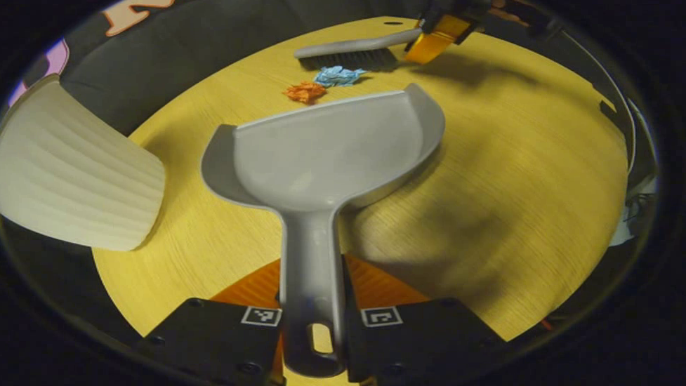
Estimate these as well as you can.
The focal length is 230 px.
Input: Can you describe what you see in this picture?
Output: A gripper holds a grey dustpan by its handle over a round, yellowish wooden table, with crumpled orange and blue scraps and a brush at the far side, a second gripper near the brush, and a ribbed off-white container on the left.
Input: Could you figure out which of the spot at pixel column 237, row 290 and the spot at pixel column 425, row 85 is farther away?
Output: The spot at pixel column 425, row 85.
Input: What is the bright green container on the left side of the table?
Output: It's off-white, not green; a ribbed container.
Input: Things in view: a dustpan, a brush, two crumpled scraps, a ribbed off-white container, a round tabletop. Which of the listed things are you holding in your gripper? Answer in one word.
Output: Dustpan
